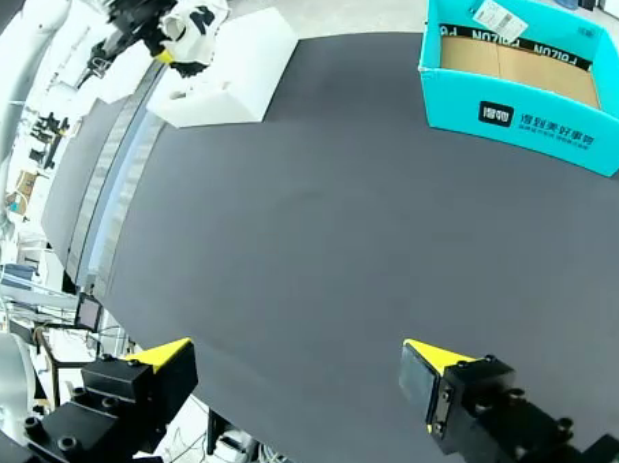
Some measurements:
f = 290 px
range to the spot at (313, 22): 1945 millimetres
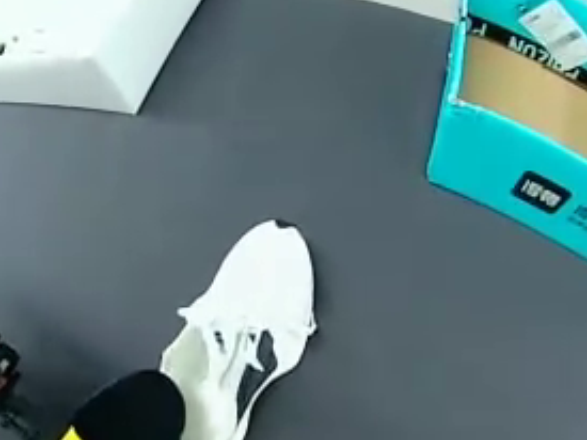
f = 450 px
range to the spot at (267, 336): 419 millimetres
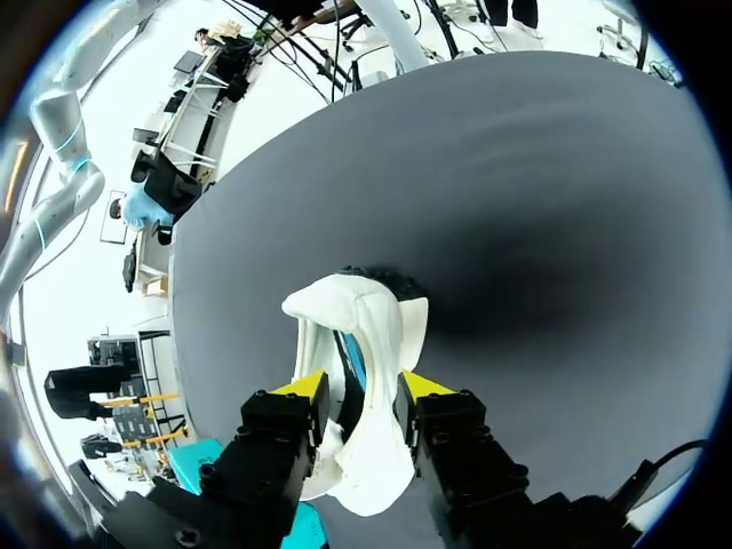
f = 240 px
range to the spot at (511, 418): 169 millimetres
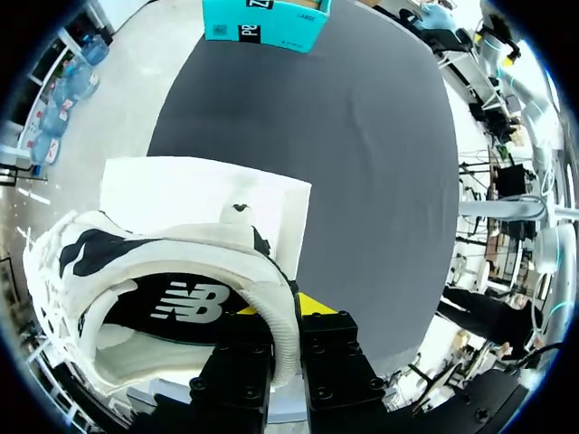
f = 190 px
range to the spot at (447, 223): 501 millimetres
